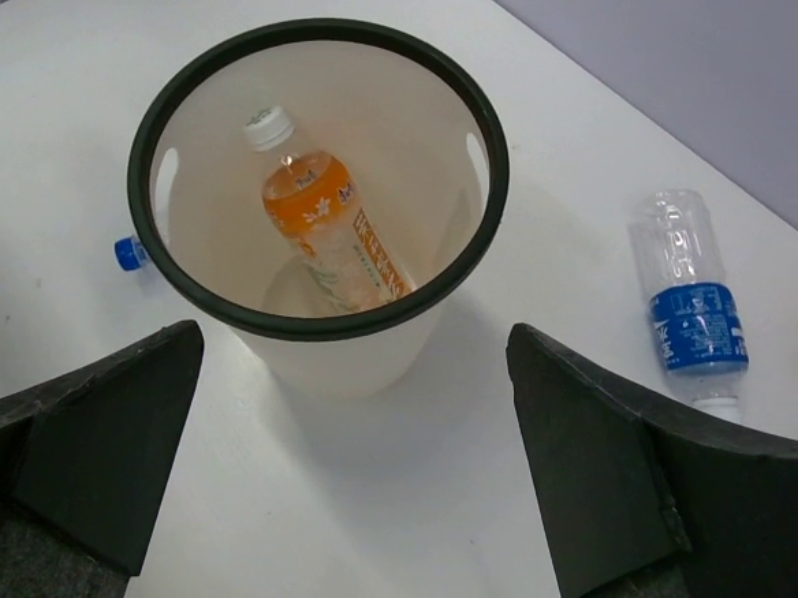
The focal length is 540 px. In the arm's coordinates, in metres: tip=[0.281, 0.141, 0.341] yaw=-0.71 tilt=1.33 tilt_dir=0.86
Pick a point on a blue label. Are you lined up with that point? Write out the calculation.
Blue label: pixel (696, 321)
Spot straight below the gripper: (362, 464)
Error right in the picture ≈ 0.271 m
Error up in the picture ≈ 0.104 m
Picture right, in the arm's axes = (cos(yaw), sin(yaw)) = (cos(-0.71), sin(-0.71)) = (0.758, -0.652)
Picture up, in the arm's axes = (-sin(yaw), cos(yaw)) = (0.652, 0.758)
Move = error right × picture right + error up × picture up = 0.271 × (0.758, -0.652) + 0.104 × (0.652, 0.758) = (0.273, -0.098) m
New position = tip + move = (0.281, 0.141) + (0.273, -0.098) = (0.554, 0.043) m
Distance to move = √(0.273² + (-0.098)²) = 0.290 m
Lined up (within 0.02 m)? 0.290 ≥ 0.02, so no
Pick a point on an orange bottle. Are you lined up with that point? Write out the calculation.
Orange bottle: pixel (313, 205)
Spot straight below the gripper: (362, 464)
Error right in the picture ≈ -0.032 m
Error up in the picture ≈ 0.144 m
Picture right, in the arm's axes = (cos(yaw), sin(yaw)) = (cos(-0.71), sin(-0.71)) = (0.758, -0.652)
Picture up, in the arm's axes = (-sin(yaw), cos(yaw)) = (0.652, 0.758)
Move = error right × picture right + error up × picture up = -0.032 × (0.758, -0.652) + 0.144 × (0.652, 0.758) = (0.070, 0.130) m
New position = tip + move = (0.281, 0.141) + (0.070, 0.130) = (0.351, 0.271) m
Distance to move = √(0.070² + 0.130²) = 0.148 m
Lined up (within 0.02 m)? 0.148 ≥ 0.02, so no
